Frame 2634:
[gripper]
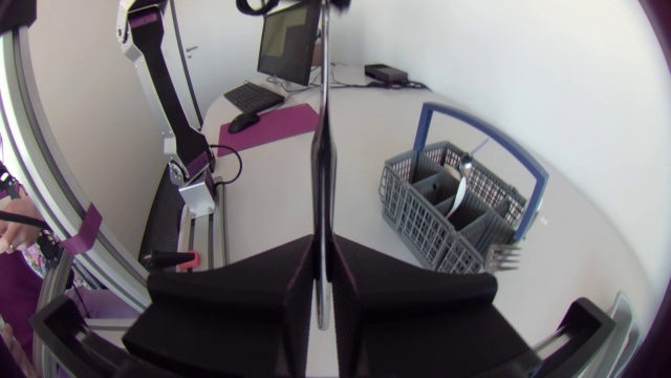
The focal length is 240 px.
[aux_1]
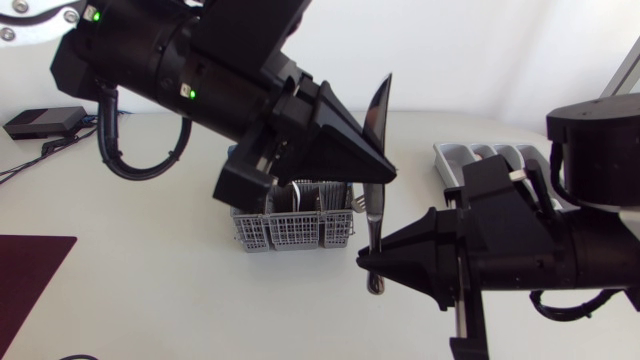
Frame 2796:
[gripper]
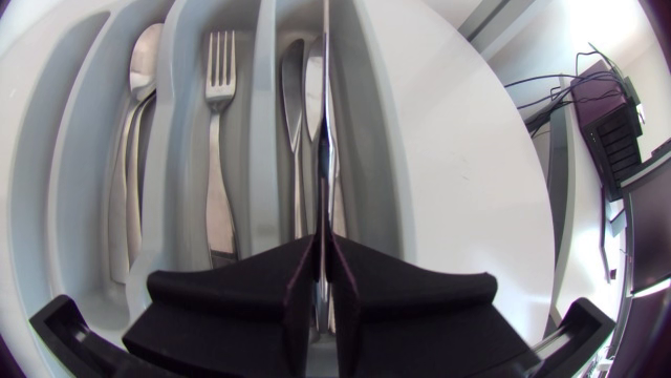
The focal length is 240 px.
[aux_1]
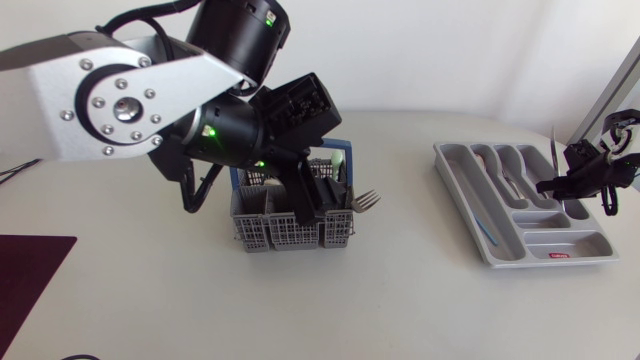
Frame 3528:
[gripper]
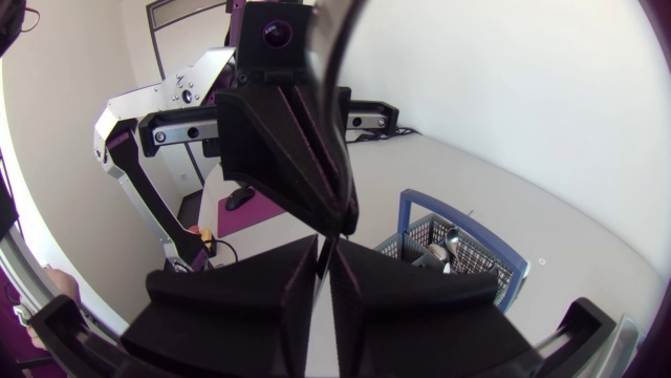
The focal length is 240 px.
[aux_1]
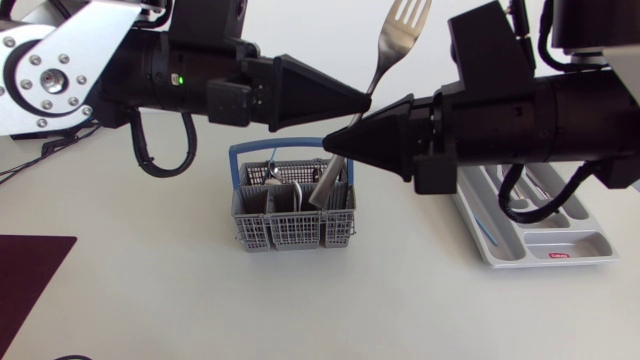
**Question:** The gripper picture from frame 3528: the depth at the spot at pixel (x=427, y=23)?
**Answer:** Roughly 27.7 inches

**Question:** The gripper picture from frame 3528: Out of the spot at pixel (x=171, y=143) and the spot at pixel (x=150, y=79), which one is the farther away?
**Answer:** The spot at pixel (x=150, y=79)

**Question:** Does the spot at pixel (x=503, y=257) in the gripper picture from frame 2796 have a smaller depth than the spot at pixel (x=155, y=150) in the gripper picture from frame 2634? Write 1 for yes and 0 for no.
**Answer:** 1

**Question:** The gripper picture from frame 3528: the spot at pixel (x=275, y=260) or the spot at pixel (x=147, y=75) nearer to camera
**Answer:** The spot at pixel (x=275, y=260)

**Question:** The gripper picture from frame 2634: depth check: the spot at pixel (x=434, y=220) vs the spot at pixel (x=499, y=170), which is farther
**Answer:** The spot at pixel (x=499, y=170)

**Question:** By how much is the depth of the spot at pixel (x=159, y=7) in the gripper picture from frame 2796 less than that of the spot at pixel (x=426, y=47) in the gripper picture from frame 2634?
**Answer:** 30.7 inches

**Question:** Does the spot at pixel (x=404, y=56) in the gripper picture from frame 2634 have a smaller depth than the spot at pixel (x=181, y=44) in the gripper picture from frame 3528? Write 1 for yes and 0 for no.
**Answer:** 1

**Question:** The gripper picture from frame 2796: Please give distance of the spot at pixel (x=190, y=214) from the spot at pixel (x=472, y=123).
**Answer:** Roughly 10.2 inches

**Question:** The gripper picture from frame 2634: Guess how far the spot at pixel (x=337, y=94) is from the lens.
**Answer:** Roughly 38.4 inches

